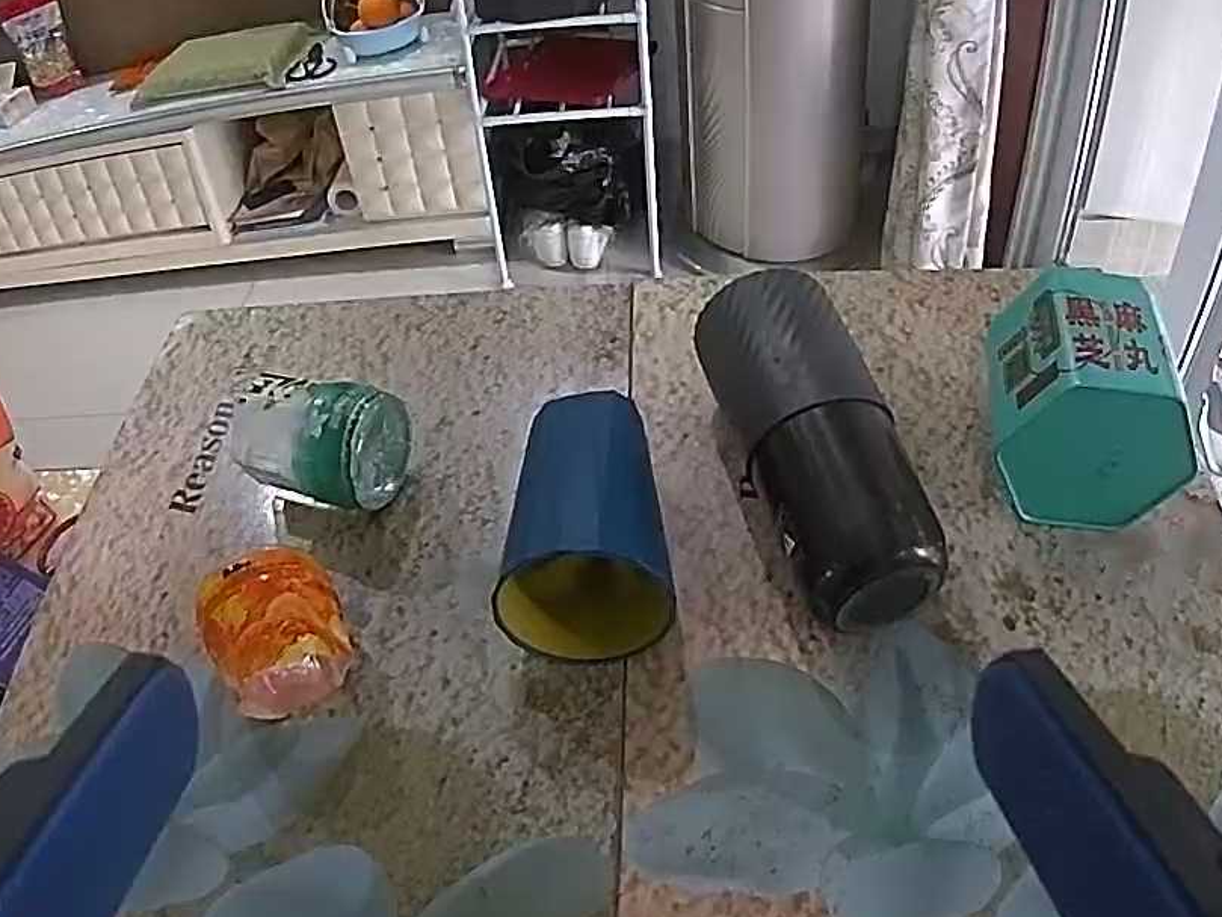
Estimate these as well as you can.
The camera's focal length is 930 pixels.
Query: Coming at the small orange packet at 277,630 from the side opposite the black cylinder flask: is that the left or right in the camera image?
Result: left
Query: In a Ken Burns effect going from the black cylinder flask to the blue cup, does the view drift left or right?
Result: left
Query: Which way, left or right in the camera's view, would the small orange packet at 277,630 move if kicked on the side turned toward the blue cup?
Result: left
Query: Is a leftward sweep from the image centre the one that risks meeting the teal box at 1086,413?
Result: no
